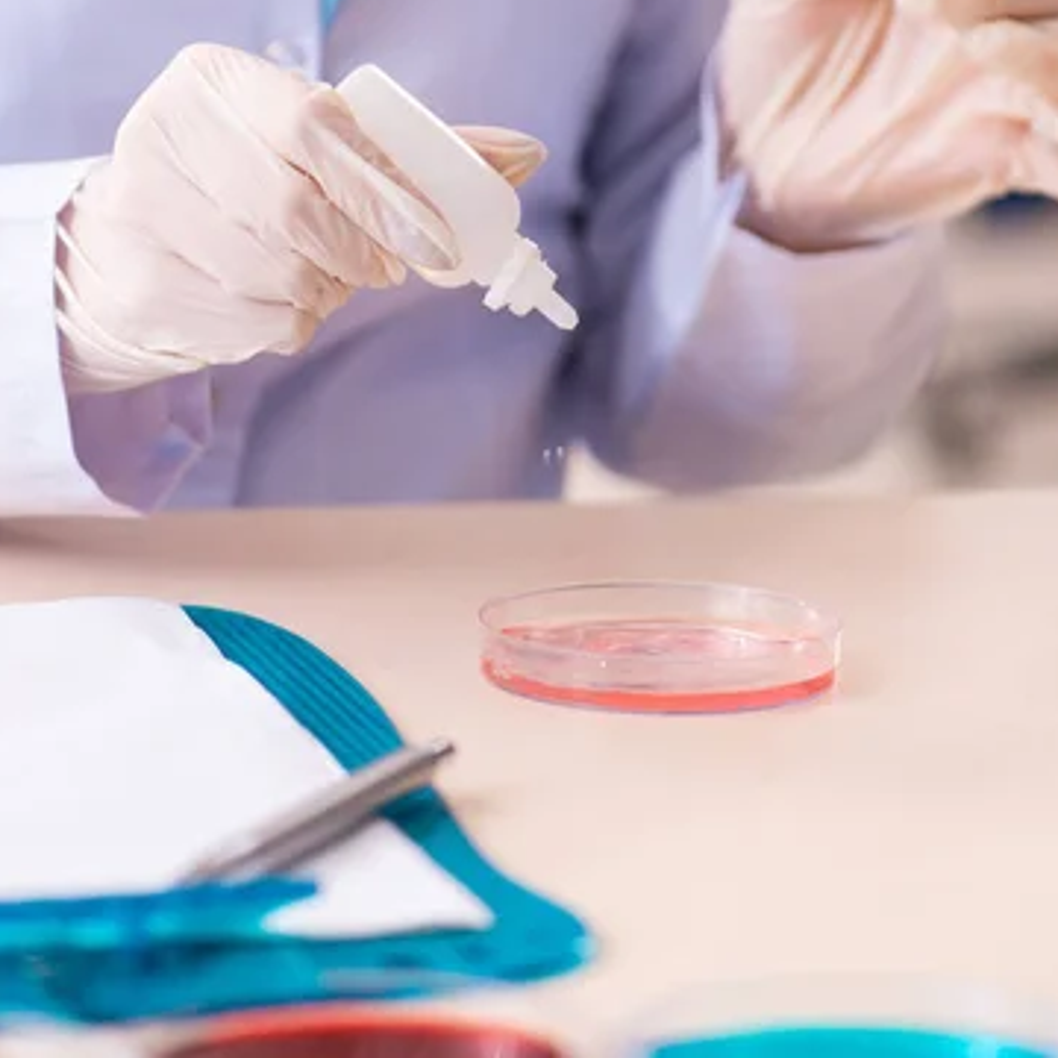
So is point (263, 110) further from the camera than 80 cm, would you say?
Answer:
yes
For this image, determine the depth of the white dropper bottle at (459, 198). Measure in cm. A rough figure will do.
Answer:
107 cm
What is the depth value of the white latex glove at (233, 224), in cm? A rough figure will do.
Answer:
111 cm
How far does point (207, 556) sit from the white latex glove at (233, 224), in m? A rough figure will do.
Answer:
0.11 m
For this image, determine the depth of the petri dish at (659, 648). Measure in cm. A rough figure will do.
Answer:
107 cm
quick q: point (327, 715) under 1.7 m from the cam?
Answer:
yes
